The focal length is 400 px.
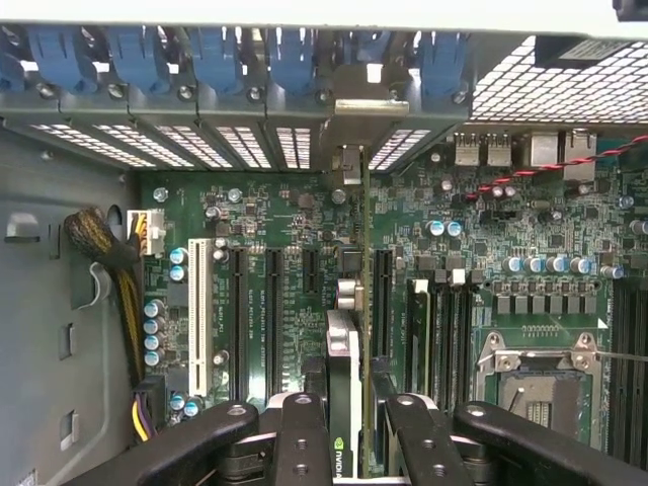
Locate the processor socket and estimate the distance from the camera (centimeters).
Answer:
[537, 379], 23.2 centimeters

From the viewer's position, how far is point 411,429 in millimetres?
91

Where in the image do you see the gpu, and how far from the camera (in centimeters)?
(344, 395), 13.3 centimeters

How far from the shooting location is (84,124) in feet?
0.42

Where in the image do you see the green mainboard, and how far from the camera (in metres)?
(272, 232), 0.227 metres

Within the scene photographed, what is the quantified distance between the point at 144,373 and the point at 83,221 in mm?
105

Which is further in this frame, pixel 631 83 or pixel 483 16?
pixel 631 83

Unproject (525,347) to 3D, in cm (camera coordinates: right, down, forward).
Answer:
(12.0, 5.9, 23.3)

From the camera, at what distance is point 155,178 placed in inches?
8.80

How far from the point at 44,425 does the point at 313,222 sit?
5.99 inches

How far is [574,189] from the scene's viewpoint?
0.23m

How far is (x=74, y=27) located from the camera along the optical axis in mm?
101

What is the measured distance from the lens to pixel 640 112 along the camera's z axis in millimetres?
179

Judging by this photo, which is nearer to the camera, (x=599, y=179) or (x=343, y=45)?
(x=343, y=45)

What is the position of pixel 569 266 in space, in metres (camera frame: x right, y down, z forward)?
(0.145, 0.011, 0.233)

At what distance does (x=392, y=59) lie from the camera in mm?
114

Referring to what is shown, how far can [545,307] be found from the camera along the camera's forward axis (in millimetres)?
230

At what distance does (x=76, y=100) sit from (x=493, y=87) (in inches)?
5.59

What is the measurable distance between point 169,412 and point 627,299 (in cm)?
27.3

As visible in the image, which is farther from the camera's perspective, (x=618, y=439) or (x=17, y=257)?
(x=618, y=439)
